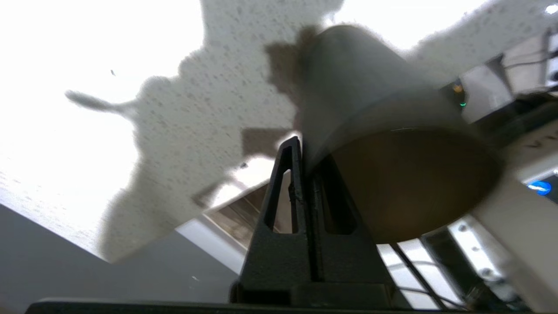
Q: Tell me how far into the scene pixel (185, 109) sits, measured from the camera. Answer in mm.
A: 214mm.
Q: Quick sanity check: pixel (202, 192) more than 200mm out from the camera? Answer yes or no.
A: Yes.
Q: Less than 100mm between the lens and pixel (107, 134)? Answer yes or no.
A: No.
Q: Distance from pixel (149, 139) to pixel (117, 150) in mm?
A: 31mm.
